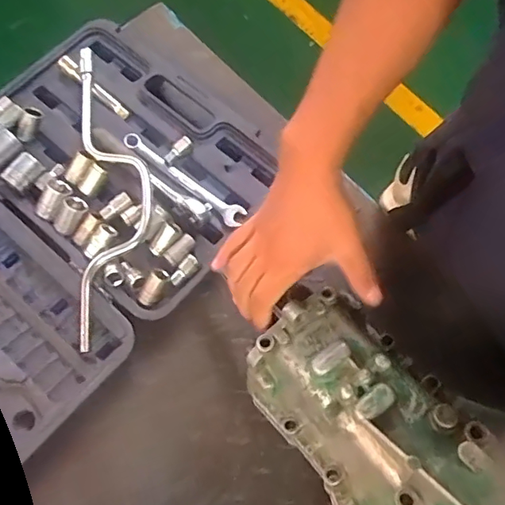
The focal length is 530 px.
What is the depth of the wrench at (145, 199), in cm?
64.6
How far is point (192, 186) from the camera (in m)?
0.662
